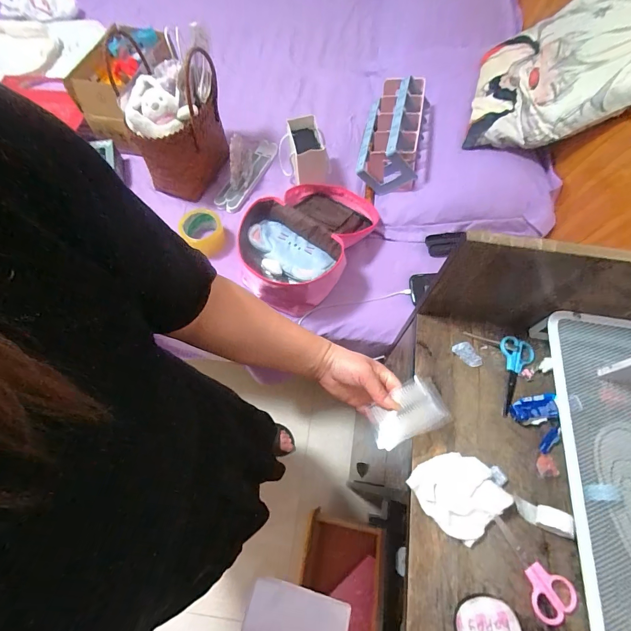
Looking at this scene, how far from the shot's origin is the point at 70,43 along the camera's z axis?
1.206 meters

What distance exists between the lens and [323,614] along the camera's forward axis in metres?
0.328

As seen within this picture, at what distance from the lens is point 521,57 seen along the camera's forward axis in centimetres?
79.1

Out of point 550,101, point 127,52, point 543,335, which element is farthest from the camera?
point 127,52

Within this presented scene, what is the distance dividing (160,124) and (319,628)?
89.2 cm

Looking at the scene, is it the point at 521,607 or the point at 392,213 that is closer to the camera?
the point at 521,607

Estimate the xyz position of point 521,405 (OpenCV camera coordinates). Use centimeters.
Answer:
(28.0, 12.2, 46.0)

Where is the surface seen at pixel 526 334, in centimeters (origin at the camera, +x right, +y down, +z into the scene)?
(32.2, 3.0, 51.8)

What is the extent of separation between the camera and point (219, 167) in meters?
0.859

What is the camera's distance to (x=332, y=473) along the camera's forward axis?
120.9 cm

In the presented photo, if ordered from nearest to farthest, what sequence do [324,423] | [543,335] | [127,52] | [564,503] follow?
[564,503] → [543,335] → [127,52] → [324,423]

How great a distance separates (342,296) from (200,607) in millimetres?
1018

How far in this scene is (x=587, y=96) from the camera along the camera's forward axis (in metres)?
0.672

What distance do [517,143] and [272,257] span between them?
2.086ft

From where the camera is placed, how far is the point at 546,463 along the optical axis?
439mm

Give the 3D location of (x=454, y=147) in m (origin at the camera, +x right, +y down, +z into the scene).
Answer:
(0.361, -0.437, 0.882)

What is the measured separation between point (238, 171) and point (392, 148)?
15.33 inches

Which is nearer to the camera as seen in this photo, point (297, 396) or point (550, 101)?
point (550, 101)

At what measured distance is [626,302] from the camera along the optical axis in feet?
1.351

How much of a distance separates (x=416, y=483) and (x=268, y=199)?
654mm

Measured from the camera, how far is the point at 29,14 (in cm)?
119.4

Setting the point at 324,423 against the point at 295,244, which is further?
the point at 324,423

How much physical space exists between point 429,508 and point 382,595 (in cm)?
64.8
